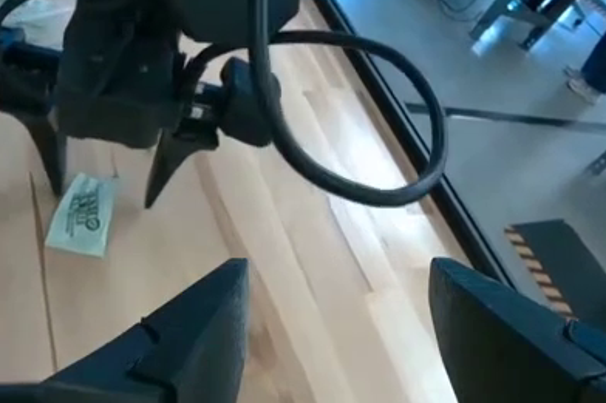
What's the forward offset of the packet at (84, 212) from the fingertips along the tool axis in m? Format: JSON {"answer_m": 0.204}
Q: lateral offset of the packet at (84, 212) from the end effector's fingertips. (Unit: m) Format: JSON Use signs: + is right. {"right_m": -0.152}
